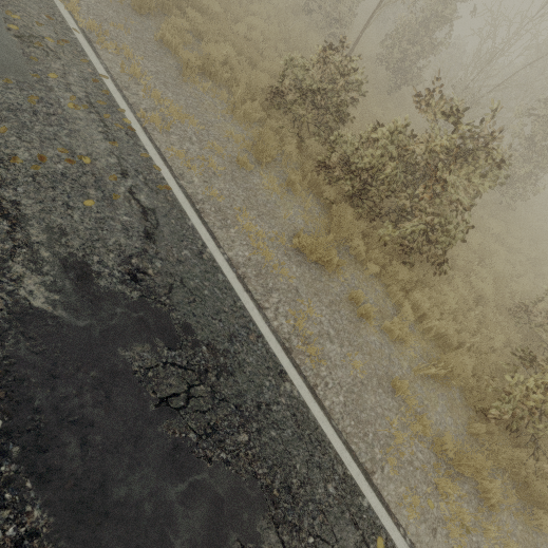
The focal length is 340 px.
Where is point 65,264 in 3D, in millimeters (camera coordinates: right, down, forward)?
(-2605, -106, 4380)

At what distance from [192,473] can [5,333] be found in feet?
8.15

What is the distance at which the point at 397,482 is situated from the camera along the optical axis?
16.1 feet

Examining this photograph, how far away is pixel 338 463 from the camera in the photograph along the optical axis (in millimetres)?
4532

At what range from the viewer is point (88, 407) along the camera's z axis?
358 centimetres

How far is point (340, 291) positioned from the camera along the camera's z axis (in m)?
6.81

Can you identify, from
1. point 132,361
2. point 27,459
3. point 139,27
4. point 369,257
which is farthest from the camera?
point 139,27

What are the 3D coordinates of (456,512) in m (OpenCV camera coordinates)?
(2.90, 3.79, 5.05)

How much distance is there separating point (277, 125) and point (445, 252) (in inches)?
218

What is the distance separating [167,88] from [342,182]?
4557 mm

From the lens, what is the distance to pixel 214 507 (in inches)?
140

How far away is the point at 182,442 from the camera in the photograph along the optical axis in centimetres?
378

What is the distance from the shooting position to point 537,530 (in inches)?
211

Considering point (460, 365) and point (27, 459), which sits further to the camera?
point (460, 365)

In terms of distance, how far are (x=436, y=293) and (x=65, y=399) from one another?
25.9 feet

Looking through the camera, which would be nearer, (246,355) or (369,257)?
(246,355)

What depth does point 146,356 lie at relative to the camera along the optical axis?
416cm

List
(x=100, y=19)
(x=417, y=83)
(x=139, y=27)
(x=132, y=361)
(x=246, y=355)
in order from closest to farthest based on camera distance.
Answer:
1. (x=132, y=361)
2. (x=246, y=355)
3. (x=100, y=19)
4. (x=139, y=27)
5. (x=417, y=83)

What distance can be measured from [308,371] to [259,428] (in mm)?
1365

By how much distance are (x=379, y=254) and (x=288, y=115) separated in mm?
4944

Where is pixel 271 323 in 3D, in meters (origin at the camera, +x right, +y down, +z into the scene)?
(-0.02, 0.83, 5.53)

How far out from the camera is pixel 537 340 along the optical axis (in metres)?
8.61

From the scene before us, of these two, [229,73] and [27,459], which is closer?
[27,459]
